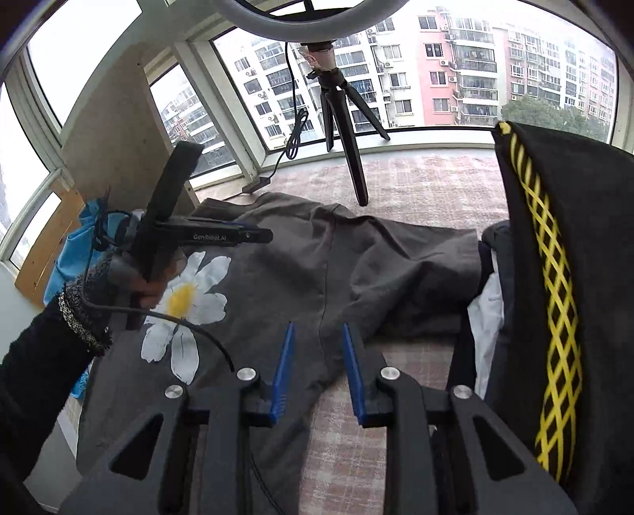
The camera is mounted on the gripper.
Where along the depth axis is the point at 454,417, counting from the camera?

6.0 cm

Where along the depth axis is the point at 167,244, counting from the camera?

21.6 cm

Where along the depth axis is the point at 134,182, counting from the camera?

41.4 cm

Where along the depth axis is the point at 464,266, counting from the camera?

18.6 cm

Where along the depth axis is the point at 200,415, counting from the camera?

6.9 cm

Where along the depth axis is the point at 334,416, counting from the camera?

19.4 cm

